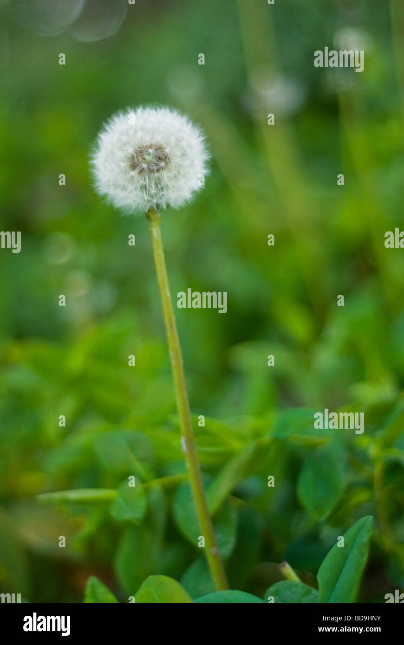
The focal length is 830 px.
the green stem at (x=185, y=409)-the spot at (x=41, y=521) closer to camera - The green stem at (x=185, y=409)
the green stem at (x=185, y=409) to the brown center of seed head at (x=149, y=158) straight line - 9.8 cm
depth to the fluffy white seed at (x=148, y=160) - 32.1 cm
viewer distance to the brown center of seed head at (x=149, y=158) - 32.0 cm
the spot at (x=53, y=527) distance to camera - 46.4 cm
closest to lens, the spot at (x=399, y=525) or the spot at (x=167, y=181) - The spot at (x=167, y=181)
